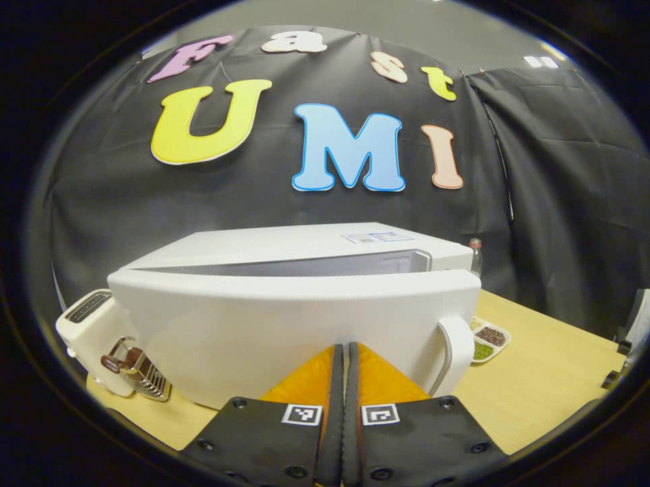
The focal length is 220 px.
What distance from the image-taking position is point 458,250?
23.5 centimetres

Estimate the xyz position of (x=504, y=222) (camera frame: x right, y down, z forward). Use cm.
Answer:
(85.2, -12.4, 77.5)

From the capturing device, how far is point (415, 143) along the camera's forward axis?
2.116 feet

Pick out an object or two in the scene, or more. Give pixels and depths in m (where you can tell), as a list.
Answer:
- white toaster [89,324]
- white microwave door [292,324]: 0.132 m
- small wire rack [139,375]
- wooden table [542,385]
- bottle [476,254]
- door handle [457,348]: 0.107 m

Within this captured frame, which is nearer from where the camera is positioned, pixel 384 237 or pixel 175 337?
pixel 175 337

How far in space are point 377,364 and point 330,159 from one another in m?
0.584

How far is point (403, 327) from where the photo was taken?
0.133 meters

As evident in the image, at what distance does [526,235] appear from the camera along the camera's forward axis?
661 mm

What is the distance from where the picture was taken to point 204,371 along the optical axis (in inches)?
5.53

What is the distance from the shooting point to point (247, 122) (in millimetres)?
473

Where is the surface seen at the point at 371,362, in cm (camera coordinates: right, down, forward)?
(2.5, 7.9, 10.7)

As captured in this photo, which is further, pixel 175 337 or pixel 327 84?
pixel 327 84

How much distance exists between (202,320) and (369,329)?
0.120 meters

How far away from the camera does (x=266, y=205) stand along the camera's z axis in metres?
0.534

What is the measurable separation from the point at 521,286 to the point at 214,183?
4.203 feet

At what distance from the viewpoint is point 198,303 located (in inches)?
5.07

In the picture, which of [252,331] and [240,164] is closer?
[252,331]

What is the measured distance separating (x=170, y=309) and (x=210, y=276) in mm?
47
